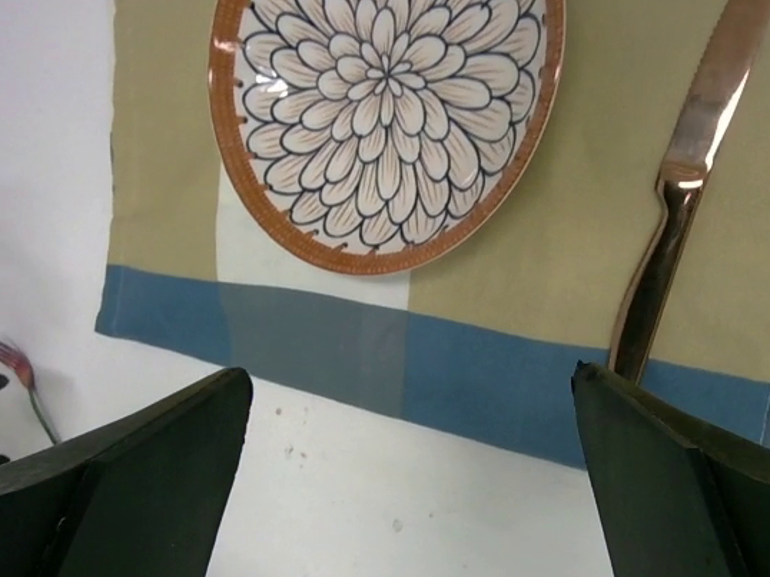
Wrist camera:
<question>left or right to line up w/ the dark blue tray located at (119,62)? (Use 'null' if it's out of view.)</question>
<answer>null</answer>
